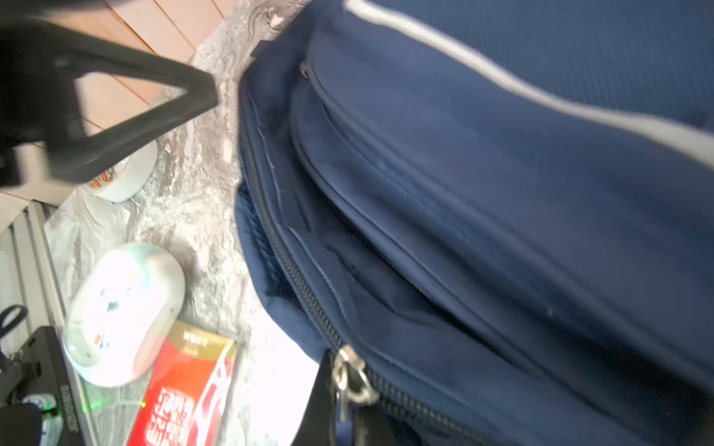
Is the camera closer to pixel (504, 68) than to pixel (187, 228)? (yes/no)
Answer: yes
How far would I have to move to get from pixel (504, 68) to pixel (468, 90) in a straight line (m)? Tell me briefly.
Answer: Best guess: 0.014 m.
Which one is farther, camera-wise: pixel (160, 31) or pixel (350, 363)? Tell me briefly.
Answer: Pixel (160, 31) is further.
